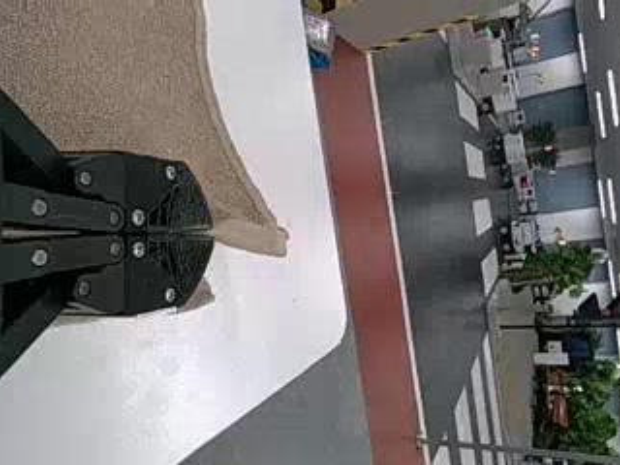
Question: What is the distance between the camera and the spot at pixel (361, 378)?
1. 248 centimeters
2. 26 centimeters
3. 56 centimeters
4. 117 centimeters
Answer: 1

Question: Under 24 centimeters from the camera, the spot at pixel (272, 341)?
1. No
2. Yes
Answer: 1

Question: Work out how far the spot at pixel (518, 258) is from the spot at pixel (361, 359).
1. 2526 centimeters
2. 1109 centimeters
3. 1674 centimeters
4. 735 centimeters
Answer: 4

Question: Please compute the straight-line distance between the spot at pixel (361, 378) and the spot at pixel (419, 119).
1. 115 centimeters
2. 284 centimeters
3. 181 centimeters
Answer: 2

Question: Estimate the extra distance from the camera to the spot at pixel (518, 258) compared with the spot at pixel (471, 43).
1. 236 centimeters
2. 156 centimeters
Answer: 1

Question: How far back from the lens is the spot at pixel (419, 119)?
1. 231 centimeters
2. 427 centimeters
3. 125 centimeters
4. 67 centimeters
Answer: 2

